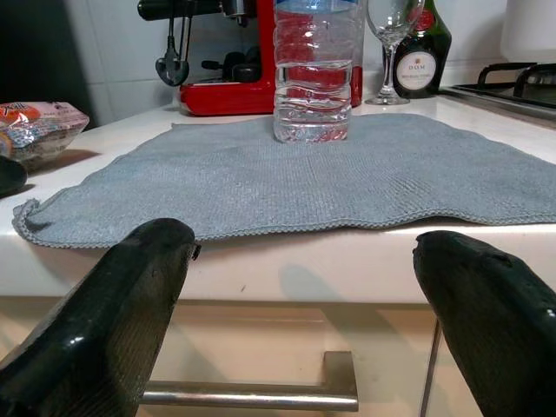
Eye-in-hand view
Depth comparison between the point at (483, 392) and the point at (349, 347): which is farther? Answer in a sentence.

Between the point at (483, 392) and the point at (349, 347), the object deeper in the scene is the point at (349, 347).

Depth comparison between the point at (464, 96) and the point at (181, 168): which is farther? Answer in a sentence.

Between the point at (464, 96) and the point at (181, 168), the object deeper in the scene is the point at (464, 96).

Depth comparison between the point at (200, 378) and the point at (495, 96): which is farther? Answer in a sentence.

Between the point at (200, 378) and the point at (495, 96), the object deeper in the scene is the point at (495, 96).

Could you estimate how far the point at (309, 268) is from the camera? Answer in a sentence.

The distance between the lens and the point at (309, 268) is 5.8in.

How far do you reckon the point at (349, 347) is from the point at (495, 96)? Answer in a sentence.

Measured point to point, the point at (349, 347) and the point at (495, 96) are 16.5in apart.

